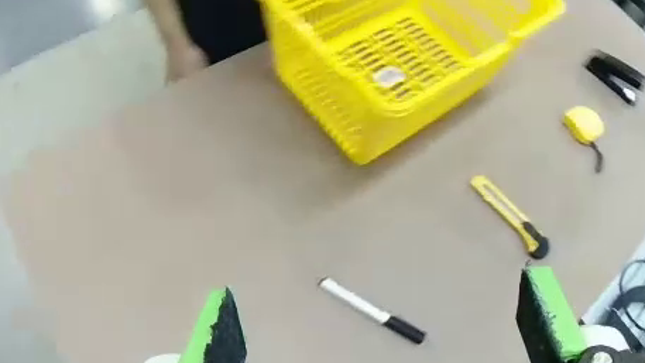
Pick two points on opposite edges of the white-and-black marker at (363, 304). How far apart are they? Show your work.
Actual size ≈ 13.9 cm
Edges: (320, 280), (423, 339)
Size in pixels = √((423 - 320)² + (339 - 280)²) = 119 px
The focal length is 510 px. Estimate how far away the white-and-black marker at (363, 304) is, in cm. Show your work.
Depth = focal length · actual size / size in pixels = 510 · 13.9 / 119 = 59.6 cm
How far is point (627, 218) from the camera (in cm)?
70.6
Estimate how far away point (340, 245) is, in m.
0.611
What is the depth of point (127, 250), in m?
0.557
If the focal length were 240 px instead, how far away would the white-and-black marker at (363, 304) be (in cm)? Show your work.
Depth = focal length · actual size / size in pixels = 240 · 13.9 / 119 = 28.0 cm
